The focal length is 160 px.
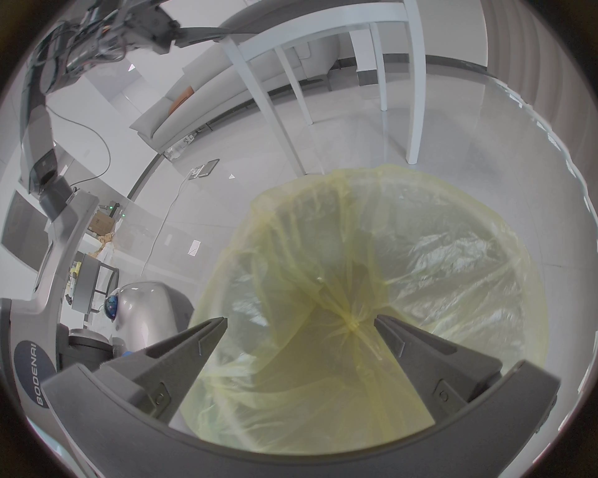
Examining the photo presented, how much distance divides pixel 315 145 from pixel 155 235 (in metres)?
1.022

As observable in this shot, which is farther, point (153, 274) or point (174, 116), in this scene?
point (174, 116)

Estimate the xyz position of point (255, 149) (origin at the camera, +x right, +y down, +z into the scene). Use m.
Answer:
(-0.214, -0.440, 0.723)

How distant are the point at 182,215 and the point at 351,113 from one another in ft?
3.111

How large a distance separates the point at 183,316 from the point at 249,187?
0.498 metres

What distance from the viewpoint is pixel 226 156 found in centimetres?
83.6

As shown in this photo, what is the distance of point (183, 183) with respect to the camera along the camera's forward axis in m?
0.942

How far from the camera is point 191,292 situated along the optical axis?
458 mm

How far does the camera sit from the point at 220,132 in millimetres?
1192

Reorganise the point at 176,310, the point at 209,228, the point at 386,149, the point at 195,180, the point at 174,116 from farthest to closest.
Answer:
the point at 174,116 → the point at 195,180 → the point at 209,228 → the point at 386,149 → the point at 176,310

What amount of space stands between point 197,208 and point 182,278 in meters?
0.341

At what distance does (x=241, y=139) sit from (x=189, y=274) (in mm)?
835

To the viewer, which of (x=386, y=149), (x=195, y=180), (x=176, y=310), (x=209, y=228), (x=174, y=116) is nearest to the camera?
(x=176, y=310)

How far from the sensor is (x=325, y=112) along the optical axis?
0.662m

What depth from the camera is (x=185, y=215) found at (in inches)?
27.84

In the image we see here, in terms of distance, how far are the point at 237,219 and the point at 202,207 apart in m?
0.276

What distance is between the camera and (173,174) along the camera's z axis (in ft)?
4.005

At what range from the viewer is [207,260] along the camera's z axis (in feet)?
1.618

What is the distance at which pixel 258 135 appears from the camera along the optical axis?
31.83 inches

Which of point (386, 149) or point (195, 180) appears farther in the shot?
point (195, 180)

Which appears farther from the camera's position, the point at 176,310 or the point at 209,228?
the point at 209,228

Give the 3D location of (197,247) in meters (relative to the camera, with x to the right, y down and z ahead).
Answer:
(-0.382, 0.031, 0.547)

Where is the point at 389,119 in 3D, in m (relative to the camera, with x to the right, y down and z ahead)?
(0.351, -0.465, 0.487)
